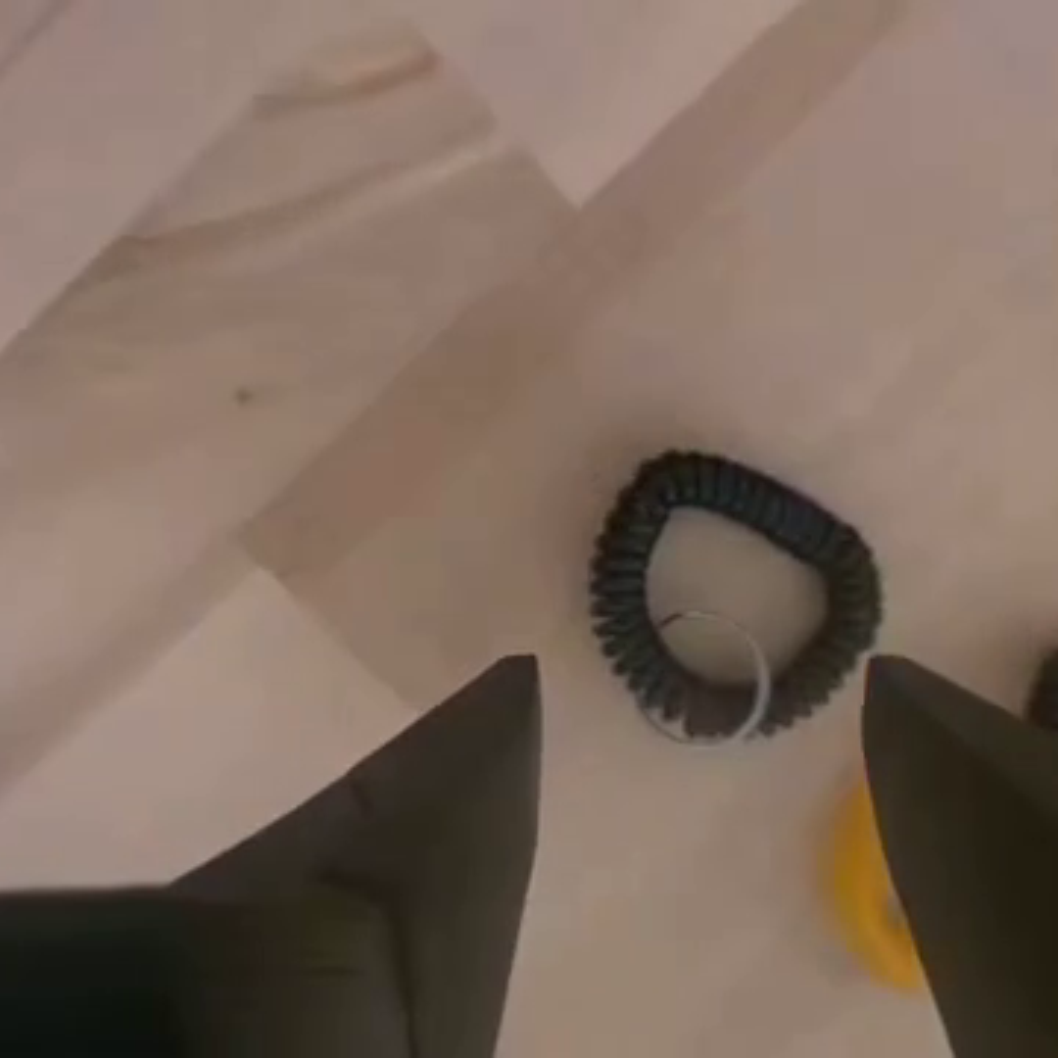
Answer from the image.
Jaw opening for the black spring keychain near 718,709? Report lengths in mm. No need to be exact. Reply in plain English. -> That'd be about 50 mm.
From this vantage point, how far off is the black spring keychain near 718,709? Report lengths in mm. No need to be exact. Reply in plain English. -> Around 166 mm.
